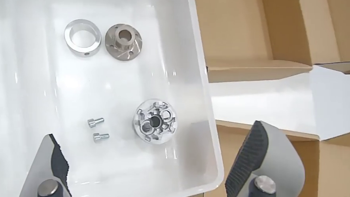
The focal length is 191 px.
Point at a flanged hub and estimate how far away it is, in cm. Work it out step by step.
Position in the image: (123, 41)
Opposite edges: (123, 23), (123, 61)
Span in pixels = 61 - 23 = 38 px
True span: about 5.5 cm
Depth = focal length * true span / span in pixels = 191 * 5.5 / 38 = 27.6 cm
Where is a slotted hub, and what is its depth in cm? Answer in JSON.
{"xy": [154, 120], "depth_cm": 24.9}
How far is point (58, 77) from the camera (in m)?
0.267
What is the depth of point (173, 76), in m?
0.284
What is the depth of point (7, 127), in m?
0.241
